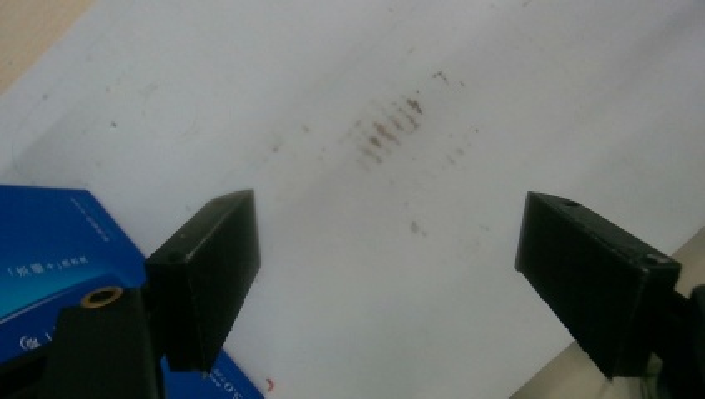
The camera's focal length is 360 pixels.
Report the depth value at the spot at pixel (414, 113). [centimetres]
31 centimetres
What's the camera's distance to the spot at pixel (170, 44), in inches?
12 inches
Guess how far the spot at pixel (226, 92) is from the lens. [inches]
12 inches
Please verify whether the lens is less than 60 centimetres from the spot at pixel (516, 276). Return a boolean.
true
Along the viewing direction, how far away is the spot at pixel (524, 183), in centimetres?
30 centimetres
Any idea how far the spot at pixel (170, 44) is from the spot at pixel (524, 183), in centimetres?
33 centimetres
